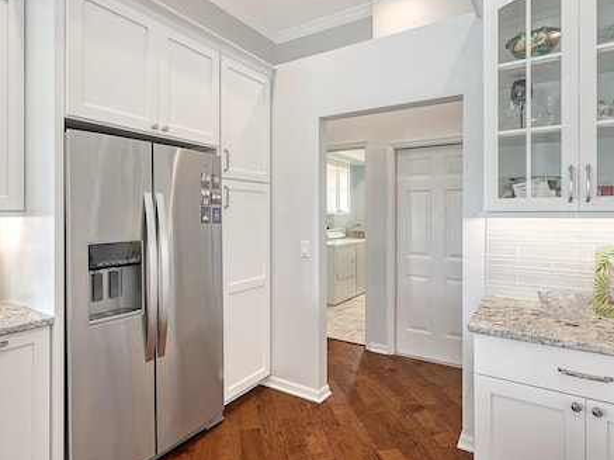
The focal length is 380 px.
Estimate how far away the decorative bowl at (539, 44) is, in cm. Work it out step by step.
Edges: (504, 49), (561, 36)
Physical span ~ 26.0 cm
Span in pixels = sqrt((561 - 504)**2 + (49 - 36)**2) = 58 px
Distance = focal length * physical span / span in pixels = 380 * 26.0 / 58 = 170.3 cm
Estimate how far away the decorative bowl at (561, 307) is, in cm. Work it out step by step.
Edges: (539, 303), (591, 307)
Physical span ~ 23.4 cm
Span in pixels = sqrt((591 - 539)**2 + (307 - 303)**2) = 52 px
Distance = focal length * physical span / span in pixels = 380 * 23.4 / 52 = 171.0 cm
